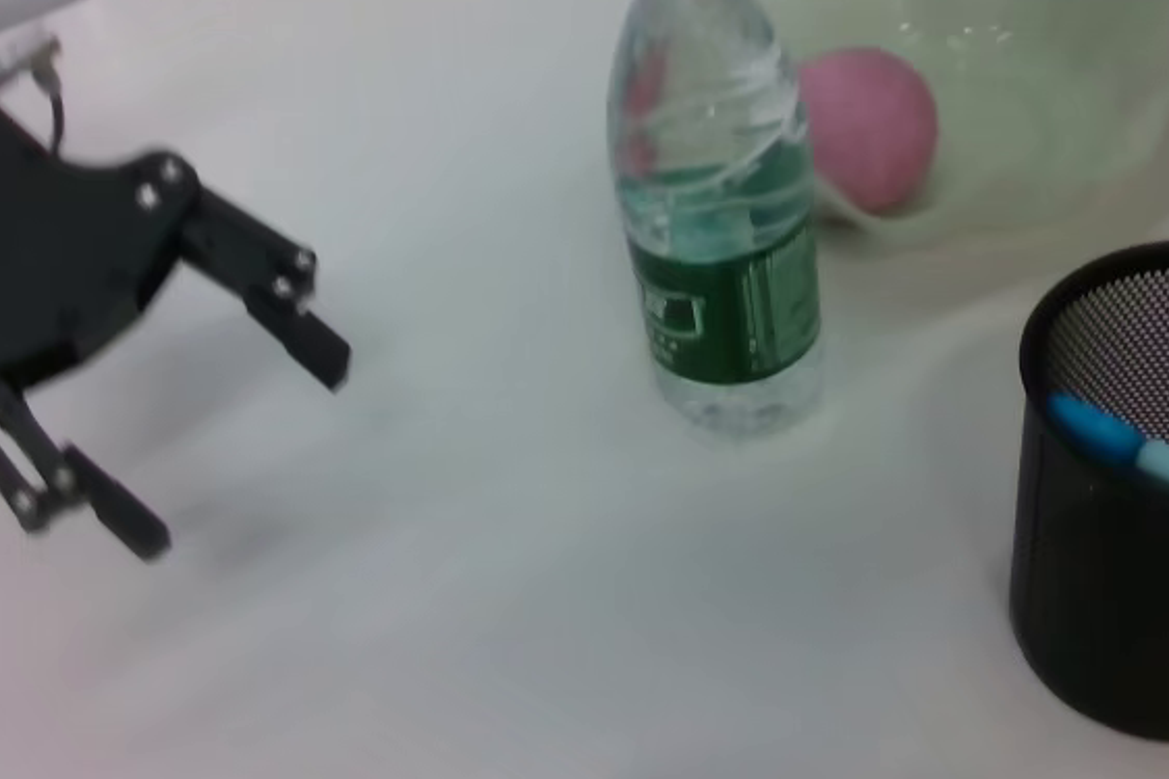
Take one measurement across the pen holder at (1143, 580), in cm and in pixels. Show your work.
Physical size ≈ 12.7 cm
Opposite edges: (1145, 246), (1145, 736)
Size in pixels = 736 - 246 = 490 px
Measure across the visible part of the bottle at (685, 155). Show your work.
Physical size ≈ 5.7 cm
Opposite edges: (611, 165), (807, 141)
Size in pixels = √((807 - 611)² + (165 - 141)²) = 197 px
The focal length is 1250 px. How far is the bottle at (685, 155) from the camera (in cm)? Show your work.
Distance = focal length · physical size / size in pixels = 1250 · 5.7 / 197 = 36.2 cm
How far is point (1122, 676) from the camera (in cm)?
31.9
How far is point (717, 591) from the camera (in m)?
0.387
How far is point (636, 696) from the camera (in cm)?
36.7
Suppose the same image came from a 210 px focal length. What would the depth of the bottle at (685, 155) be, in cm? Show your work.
Distance = focal length · physical size / size in pixels = 210 · 5.7 / 197 = 6.1 cm
